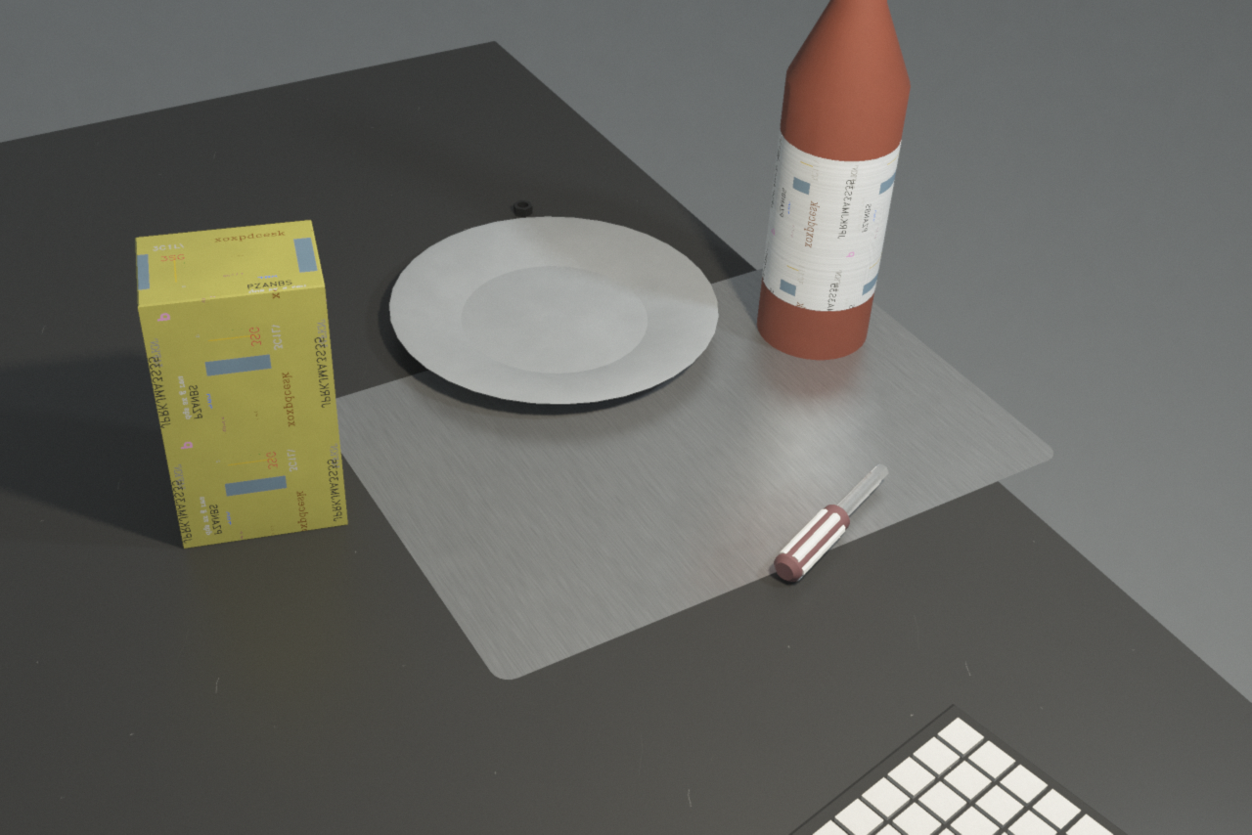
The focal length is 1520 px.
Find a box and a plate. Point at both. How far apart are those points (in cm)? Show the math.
Box: pixel (243, 379), depth: about 78.9 cm
Plate: pixel (554, 310), depth: about 104.0 cm
Gap in the image plane: about 15.9 cm
Depth gap = 104.0 - 78.9 = 25.1 cm
Total distance = sqrt(gap in the image plane^2 + depth gap^2) = sqrt(15.9^2 + 25.1^2) = 29.7 cm
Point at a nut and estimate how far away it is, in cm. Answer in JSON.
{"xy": [522, 208], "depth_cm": 113.7}
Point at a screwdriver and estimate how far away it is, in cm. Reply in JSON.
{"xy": [824, 530], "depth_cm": 85.7}
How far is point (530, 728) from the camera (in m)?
0.761
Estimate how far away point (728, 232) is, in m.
2.335
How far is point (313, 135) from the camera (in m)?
1.225
